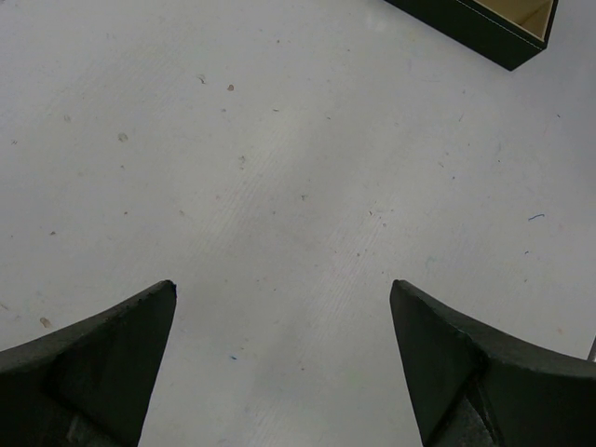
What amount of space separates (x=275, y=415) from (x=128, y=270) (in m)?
0.18

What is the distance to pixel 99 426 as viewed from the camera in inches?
3.54

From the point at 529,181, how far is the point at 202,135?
369 mm

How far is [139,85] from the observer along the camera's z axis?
32.4 cm

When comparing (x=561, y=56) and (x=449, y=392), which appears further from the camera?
(x=561, y=56)

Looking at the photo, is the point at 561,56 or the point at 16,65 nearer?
the point at 16,65

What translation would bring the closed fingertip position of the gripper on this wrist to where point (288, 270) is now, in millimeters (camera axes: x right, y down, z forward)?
(-7, 16, 190)

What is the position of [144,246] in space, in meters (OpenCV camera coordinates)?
(-0.136, 0.017, 0.310)

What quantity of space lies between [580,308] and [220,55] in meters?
0.48

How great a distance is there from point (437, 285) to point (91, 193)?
33.7cm

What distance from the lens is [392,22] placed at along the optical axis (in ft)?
1.31

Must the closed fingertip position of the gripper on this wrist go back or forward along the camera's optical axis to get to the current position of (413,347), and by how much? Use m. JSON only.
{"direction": "back", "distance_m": 0.028}

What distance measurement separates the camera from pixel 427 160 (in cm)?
38.9

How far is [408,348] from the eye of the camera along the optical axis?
0.12 meters

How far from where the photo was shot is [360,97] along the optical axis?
0.38 m

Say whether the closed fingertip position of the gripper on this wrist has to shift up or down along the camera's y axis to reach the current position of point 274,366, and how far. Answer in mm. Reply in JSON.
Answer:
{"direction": "down", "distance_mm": 101}

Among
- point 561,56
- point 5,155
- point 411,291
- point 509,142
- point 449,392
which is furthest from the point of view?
point 561,56

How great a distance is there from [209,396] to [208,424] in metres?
0.02

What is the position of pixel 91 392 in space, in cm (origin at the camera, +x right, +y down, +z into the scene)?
(-5.1, 4.0, 8.6)

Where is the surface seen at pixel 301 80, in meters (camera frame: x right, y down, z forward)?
(-0.003, -0.147, 0.364)

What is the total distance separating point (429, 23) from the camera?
0.41 meters

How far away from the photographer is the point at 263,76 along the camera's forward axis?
0.35 m

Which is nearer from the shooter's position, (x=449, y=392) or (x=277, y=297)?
(x=449, y=392)

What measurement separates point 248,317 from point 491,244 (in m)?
0.27

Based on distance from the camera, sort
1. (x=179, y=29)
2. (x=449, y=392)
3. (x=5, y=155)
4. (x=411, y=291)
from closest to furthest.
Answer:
1. (x=449, y=392)
2. (x=411, y=291)
3. (x=5, y=155)
4. (x=179, y=29)

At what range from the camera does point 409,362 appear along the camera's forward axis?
0.405 feet

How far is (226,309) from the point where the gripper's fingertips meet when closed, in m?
0.19
